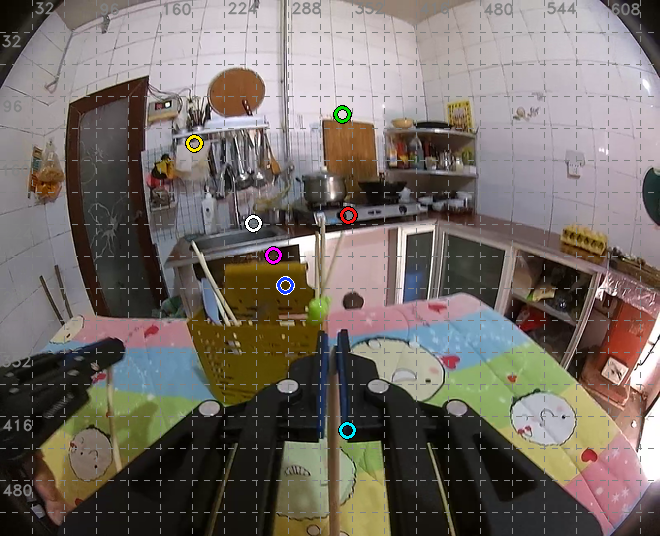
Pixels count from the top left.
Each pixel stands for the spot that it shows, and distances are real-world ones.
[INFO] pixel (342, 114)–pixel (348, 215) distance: 3 feet
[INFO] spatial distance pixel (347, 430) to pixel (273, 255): 4 feet
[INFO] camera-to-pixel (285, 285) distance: 1 foot
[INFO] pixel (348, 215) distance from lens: 4 feet
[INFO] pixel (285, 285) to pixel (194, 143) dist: 4 feet
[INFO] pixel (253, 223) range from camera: 5 feet
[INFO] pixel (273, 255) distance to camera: 4 feet
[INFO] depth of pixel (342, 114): 5 feet
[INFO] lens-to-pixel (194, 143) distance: 4 feet
